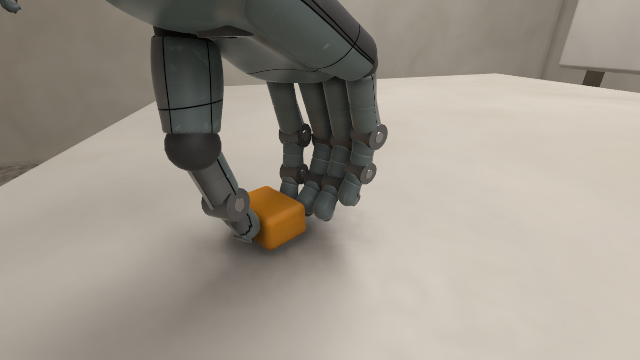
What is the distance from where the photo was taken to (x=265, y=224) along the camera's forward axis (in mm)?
189

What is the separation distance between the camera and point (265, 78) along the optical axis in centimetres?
18.0

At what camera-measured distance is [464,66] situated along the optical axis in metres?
2.81

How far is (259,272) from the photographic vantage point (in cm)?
18.5

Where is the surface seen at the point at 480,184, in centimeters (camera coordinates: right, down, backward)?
(16.0, 0.4, -28.8)

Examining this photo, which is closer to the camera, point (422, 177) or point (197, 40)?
point (197, 40)

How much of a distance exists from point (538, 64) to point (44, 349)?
3.87 m

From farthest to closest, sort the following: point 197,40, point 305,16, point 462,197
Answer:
1. point 462,197
2. point 197,40
3. point 305,16

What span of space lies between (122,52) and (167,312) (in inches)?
110.20

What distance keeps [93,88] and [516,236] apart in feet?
9.91

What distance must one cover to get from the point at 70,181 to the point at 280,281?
292 millimetres

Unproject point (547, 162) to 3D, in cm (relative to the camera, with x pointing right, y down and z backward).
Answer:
(26.2, -2.0, -33.3)

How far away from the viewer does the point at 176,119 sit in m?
0.13

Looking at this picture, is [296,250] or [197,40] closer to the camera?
[197,40]

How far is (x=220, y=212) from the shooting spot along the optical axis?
0.539 ft

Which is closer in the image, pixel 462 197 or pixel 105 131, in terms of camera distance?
pixel 462 197

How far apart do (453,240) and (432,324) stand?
0.08 metres

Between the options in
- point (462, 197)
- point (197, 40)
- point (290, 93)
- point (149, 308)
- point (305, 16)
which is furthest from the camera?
point (462, 197)

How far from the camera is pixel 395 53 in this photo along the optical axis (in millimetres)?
2648

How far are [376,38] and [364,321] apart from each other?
9.172 ft

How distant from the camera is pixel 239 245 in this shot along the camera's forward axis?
21.1 centimetres

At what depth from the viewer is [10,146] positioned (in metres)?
2.42

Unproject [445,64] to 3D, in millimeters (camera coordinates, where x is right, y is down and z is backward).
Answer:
(1202, -1106, -2773)
